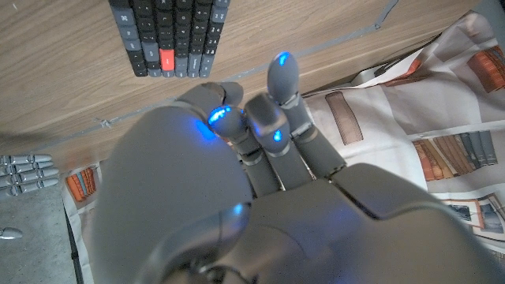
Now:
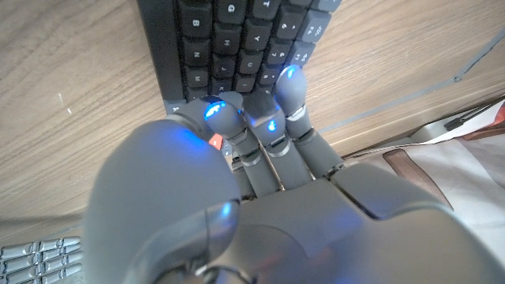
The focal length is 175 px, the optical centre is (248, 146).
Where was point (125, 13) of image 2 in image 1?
out of view
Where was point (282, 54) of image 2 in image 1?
out of view
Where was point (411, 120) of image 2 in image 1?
[348, 65]
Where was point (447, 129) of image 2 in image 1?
[375, 76]
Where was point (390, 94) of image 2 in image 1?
[324, 33]
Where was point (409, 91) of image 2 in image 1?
[339, 33]
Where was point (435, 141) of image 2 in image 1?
[365, 86]
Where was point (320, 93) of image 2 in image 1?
[261, 23]
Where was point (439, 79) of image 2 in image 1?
[362, 24]
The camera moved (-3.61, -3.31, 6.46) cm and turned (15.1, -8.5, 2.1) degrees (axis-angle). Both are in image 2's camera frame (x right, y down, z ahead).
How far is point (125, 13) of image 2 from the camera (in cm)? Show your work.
In image 1: out of view, so can't triangulate
Depth ≈ 10.3 cm
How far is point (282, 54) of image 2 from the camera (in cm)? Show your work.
In image 1: out of view, so can't triangulate
Depth ≈ 12.8 cm
